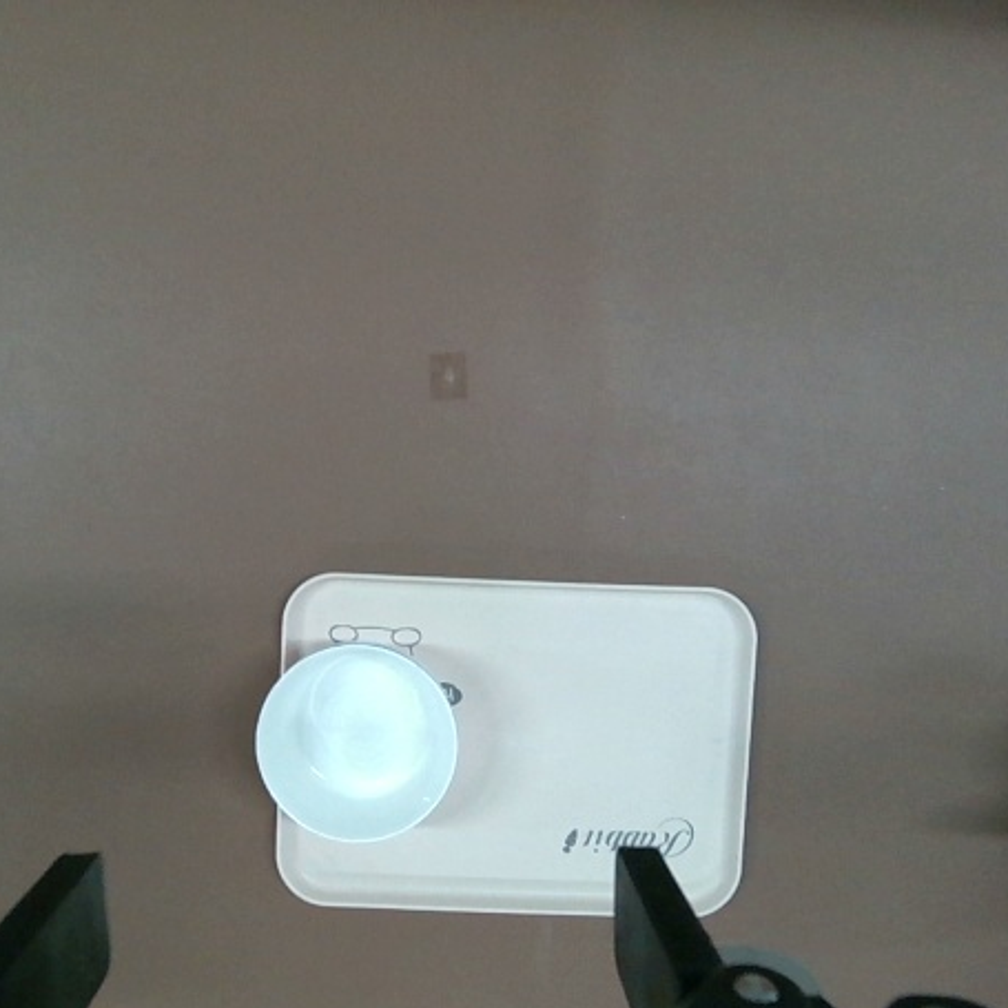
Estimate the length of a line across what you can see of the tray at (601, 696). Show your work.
Real span ~ 22.0 cm
Edges: (508, 911), (521, 583)
Span in the image = sqrt((521 - 508)**2 + (911 - 583)**2) = 328 px
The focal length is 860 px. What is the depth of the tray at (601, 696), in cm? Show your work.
Depth = focal length * real span / span in the image = 860 * 22.0 / 328 = 57.7 cm
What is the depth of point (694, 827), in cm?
56.8
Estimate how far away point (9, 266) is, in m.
0.547
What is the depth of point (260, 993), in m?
0.578
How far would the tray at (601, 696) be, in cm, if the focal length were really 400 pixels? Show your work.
Depth = focal length * real span / span in the image = 400 * 22.0 / 328 = 26.8 cm
